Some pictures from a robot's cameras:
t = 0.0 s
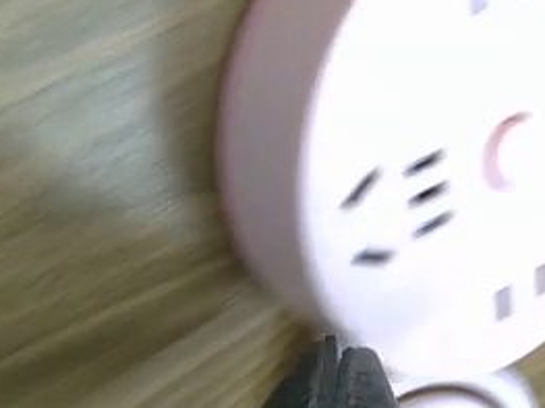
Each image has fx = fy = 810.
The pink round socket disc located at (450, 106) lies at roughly 6 in from the camera.
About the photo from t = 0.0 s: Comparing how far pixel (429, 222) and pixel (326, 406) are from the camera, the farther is pixel (429, 222).
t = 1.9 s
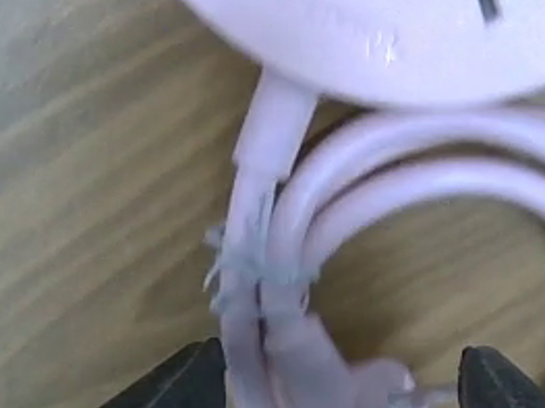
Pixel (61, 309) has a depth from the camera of 6 in.
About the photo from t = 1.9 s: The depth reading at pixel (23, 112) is 6 in.
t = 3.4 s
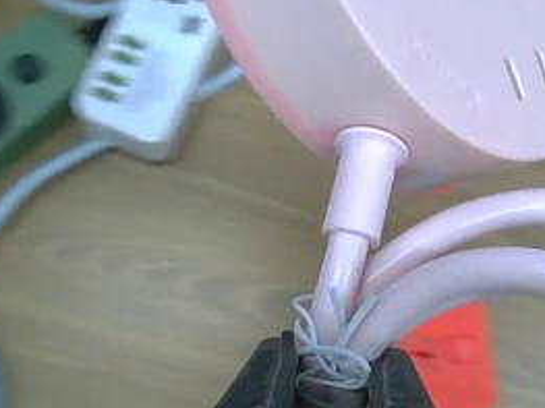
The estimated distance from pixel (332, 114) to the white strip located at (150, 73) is 12 in.
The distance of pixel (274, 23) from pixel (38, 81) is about 13 in.
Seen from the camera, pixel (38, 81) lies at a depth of 17 in.
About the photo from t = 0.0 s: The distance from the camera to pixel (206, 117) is 6 in.
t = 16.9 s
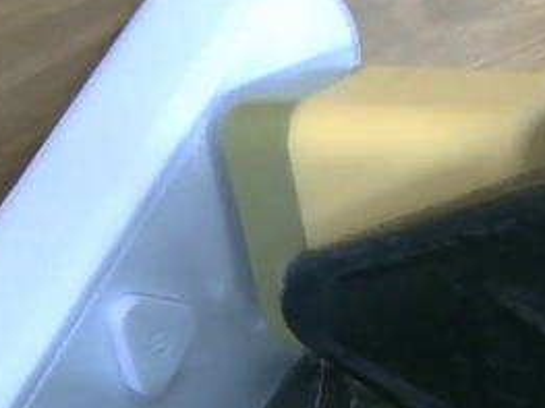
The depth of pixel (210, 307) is 5 in.
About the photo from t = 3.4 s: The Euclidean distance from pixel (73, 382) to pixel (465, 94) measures 14 in.
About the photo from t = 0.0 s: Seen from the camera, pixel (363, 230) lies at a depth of 6 in.
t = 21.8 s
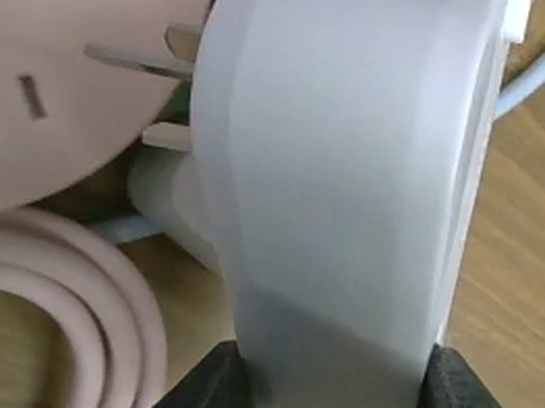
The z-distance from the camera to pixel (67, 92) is 6 in.
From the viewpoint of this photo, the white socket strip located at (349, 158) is 4 in away.
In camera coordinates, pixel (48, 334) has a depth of 8 in.
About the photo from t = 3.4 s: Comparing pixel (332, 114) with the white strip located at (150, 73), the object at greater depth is the white strip located at (150, 73).
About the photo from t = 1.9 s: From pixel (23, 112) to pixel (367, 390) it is 3 in.
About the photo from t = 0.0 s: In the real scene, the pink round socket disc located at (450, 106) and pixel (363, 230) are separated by 1 in, point to point.
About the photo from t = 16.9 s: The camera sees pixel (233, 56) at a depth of 5 in.
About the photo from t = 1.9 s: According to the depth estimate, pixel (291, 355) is 6 in from the camera.
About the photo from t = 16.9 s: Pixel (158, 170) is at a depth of 5 in.
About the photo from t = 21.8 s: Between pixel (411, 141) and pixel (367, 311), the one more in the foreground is pixel (411, 141).
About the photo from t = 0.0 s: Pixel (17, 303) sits 6 in from the camera.
